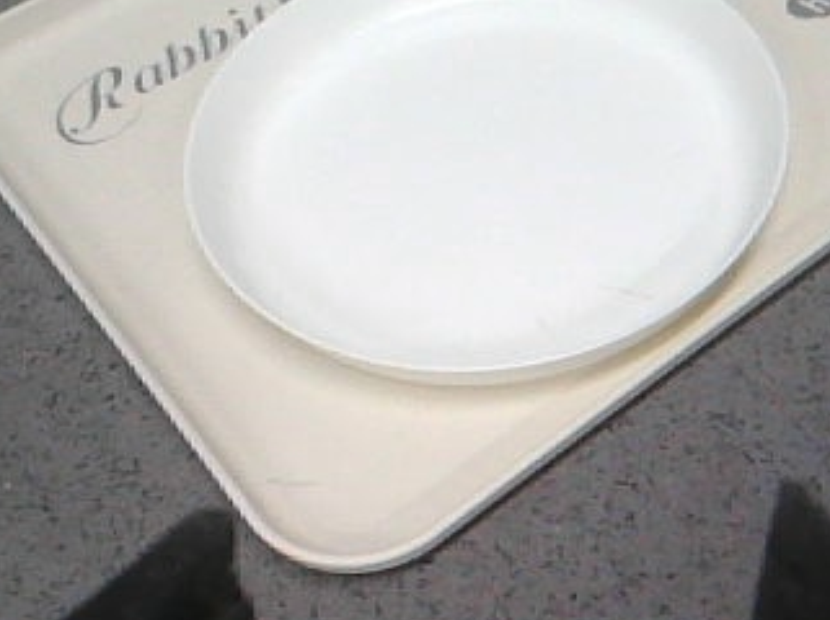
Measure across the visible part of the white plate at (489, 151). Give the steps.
Actual size ≈ 18.1 cm
Opposite edges: (187, 158), (784, 158)
Size in the image = 784 − 187 = 597 px
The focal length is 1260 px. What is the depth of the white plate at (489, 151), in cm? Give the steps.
Depth = focal length × actual size ÷ size in the image = 1260 × 18.1 ÷ 597 = 38.2 cm
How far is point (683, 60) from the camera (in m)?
0.411
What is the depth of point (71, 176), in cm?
41.4
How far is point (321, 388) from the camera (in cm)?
35.5
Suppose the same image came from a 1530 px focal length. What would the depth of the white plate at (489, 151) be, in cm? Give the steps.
Depth = focal length × actual size ÷ size in the image = 1530 × 18.1 ÷ 597 = 46.4 cm
